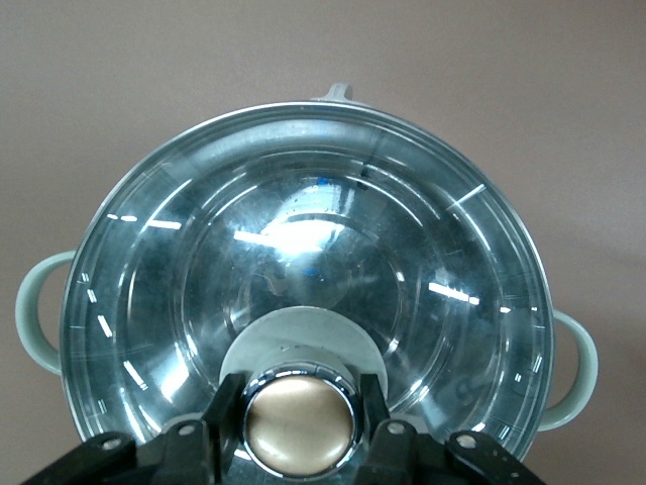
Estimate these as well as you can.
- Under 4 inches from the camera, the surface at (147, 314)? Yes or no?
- No
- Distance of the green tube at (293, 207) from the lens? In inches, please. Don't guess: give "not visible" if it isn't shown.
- not visible
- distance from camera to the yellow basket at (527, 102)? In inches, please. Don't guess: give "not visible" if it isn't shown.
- not visible
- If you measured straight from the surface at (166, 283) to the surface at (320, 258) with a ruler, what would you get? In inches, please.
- They're about 3.1 inches apart.
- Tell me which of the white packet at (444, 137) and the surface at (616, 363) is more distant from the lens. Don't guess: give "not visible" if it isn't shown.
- not visible
